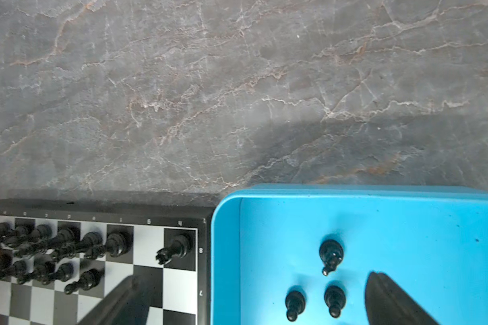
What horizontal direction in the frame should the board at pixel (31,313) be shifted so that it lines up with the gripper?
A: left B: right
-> B
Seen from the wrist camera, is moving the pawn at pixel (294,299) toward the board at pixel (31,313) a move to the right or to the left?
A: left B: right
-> A
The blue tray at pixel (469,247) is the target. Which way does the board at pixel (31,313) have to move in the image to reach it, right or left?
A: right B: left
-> A
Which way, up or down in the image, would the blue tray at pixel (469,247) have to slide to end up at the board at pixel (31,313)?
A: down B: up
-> A
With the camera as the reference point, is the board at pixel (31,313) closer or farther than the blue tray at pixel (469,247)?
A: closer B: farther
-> B
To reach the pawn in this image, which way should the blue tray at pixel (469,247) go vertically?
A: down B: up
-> A
